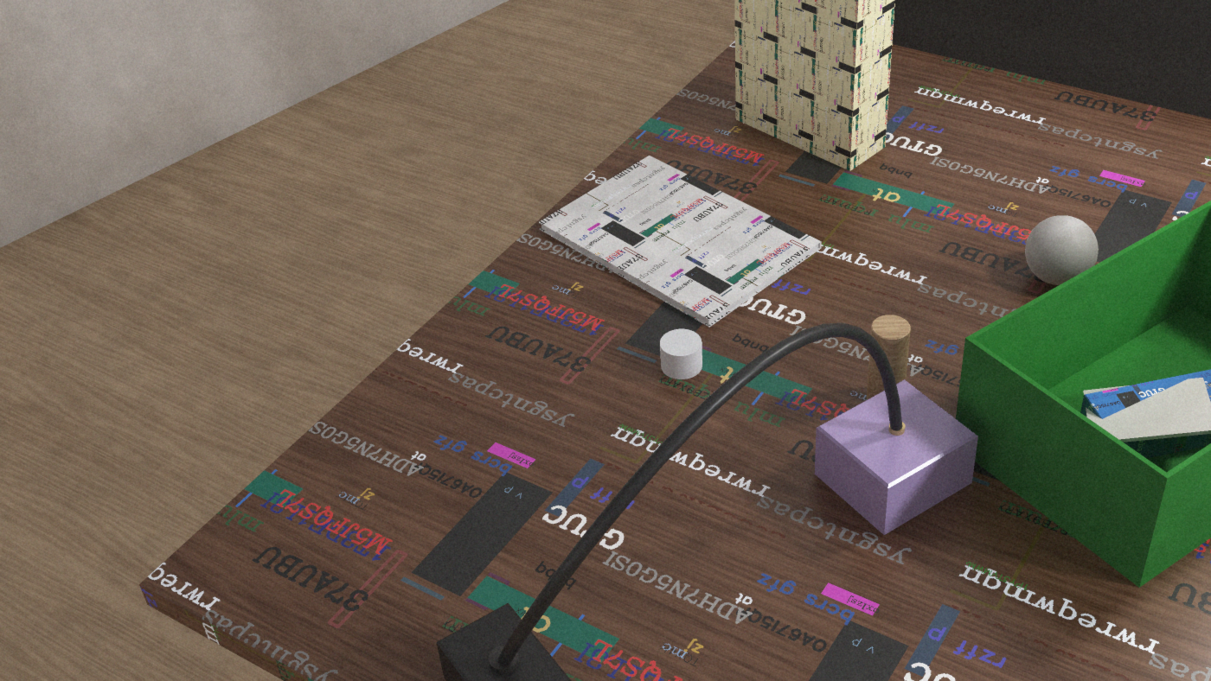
Q1. nearer the camera? the tile near (1161, 414) or the book near (680, 238)
Tell me briefly.
A1. Depth-wise, of the tile near (1161, 414) and the book near (680, 238), the nearer is the tile.

Q2. Find the depth of the cap near (681, 353). Tell me briefly.
A2. From where the picture was taken, the cap near (681, 353) is about 1.33 m away.

Q3. How far back from the lens is the spot at (845, 583)? Tell me briefly.
A3. Relative to the camera, the spot at (845, 583) sits at a depth of 1.15 m.

